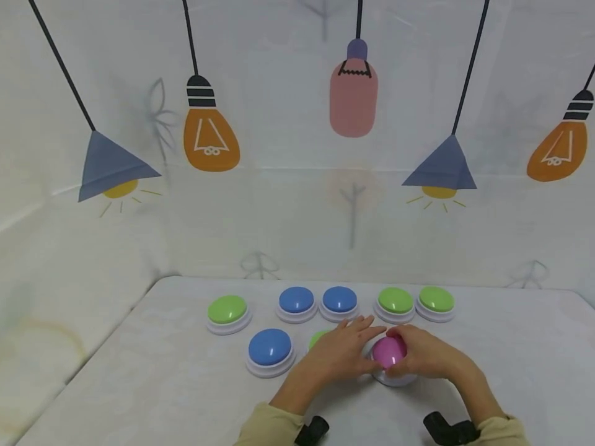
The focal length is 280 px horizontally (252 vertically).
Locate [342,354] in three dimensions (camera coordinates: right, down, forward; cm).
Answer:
(6.4, 21.0, 39.9)

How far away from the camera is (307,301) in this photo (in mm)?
600

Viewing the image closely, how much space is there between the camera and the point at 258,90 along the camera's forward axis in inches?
18.40

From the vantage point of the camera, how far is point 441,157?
47.8 cm

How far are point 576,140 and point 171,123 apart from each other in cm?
71.1

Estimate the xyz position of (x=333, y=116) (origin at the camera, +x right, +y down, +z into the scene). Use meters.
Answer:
(0.060, -0.198, 0.470)

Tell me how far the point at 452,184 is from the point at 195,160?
47.8 cm

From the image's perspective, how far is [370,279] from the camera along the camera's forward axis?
2.089 feet

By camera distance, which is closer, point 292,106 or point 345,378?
point 345,378

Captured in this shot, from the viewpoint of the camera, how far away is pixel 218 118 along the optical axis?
50.0cm

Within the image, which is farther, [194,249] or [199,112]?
[194,249]

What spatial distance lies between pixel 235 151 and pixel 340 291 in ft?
1.25

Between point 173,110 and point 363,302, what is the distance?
0.54 metres

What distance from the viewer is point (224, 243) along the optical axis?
65.5 cm

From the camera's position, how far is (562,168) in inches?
18.20

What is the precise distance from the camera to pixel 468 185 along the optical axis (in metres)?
0.50

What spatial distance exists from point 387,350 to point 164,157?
57.3 centimetres

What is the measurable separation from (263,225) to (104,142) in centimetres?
31.3

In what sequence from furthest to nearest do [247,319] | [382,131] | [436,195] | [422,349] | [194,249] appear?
[194,249]
[247,319]
[436,195]
[382,131]
[422,349]

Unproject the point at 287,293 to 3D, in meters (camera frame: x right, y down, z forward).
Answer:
(-0.020, 0.170, 0.618)

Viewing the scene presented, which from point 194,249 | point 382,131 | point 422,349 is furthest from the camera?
point 194,249

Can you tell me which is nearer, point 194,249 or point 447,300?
point 447,300

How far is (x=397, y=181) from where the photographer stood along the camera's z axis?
51.6 centimetres
